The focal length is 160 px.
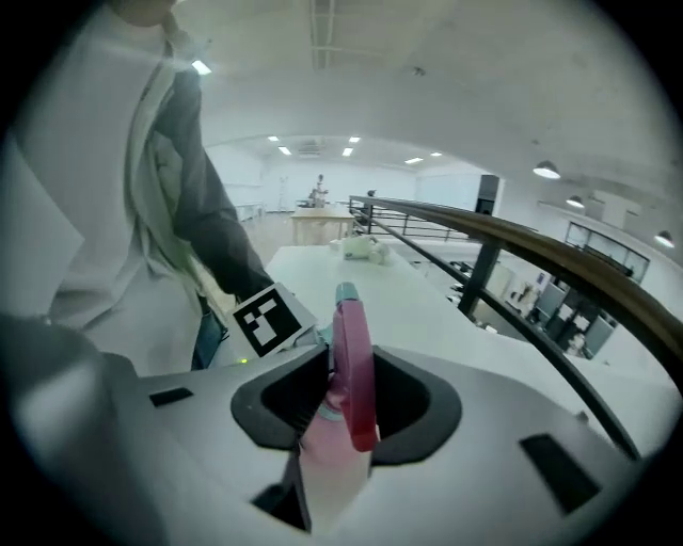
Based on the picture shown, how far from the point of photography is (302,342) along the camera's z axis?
0.148 m

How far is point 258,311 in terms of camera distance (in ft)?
0.505

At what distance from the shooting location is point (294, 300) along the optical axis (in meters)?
0.172

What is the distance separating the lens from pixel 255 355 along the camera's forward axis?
12.9 cm

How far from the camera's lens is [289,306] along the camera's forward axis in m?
0.166

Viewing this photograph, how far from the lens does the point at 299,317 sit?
16.2 centimetres

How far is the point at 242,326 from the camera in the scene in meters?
0.141

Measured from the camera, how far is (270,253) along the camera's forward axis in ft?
8.346
